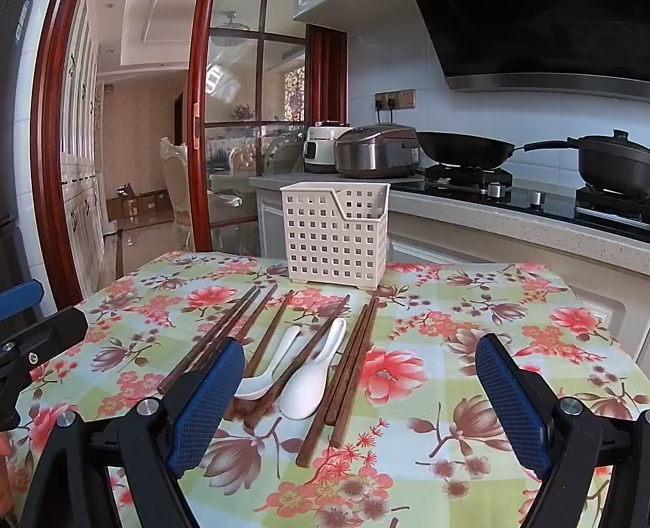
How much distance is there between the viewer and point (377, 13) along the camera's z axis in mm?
1200

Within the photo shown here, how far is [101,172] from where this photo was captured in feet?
13.459

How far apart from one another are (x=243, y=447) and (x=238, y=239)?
1.535 meters

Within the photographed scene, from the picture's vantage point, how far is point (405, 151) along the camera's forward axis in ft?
3.760

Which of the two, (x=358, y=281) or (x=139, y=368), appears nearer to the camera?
(x=139, y=368)

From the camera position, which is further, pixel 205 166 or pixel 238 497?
pixel 205 166

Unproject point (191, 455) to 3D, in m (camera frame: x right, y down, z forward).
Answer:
(-0.037, 0.051, 0.070)

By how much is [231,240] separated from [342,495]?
1.577 metres

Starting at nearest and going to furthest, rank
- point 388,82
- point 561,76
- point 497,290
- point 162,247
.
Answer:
point 497,290, point 561,76, point 388,82, point 162,247

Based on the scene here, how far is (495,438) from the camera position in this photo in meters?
0.198

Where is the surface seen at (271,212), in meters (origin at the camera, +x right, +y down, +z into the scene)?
(-0.231, -0.219, 1.372)

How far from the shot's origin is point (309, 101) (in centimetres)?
164.0

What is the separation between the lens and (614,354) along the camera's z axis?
0.822 feet

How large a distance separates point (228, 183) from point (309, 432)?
59.07 inches

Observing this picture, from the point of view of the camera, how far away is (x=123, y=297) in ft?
1.511

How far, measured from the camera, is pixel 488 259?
59.9 cm

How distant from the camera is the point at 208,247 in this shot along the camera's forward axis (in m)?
1.532

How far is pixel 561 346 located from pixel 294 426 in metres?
0.300

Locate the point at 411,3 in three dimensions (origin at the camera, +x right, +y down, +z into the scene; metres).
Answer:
(0.339, -1.137, 1.035)

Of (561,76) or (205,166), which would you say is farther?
(205,166)

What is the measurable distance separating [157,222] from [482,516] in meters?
5.353

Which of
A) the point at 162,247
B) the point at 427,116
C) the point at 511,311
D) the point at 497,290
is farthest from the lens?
the point at 162,247

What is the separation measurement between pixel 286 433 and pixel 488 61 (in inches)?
45.74
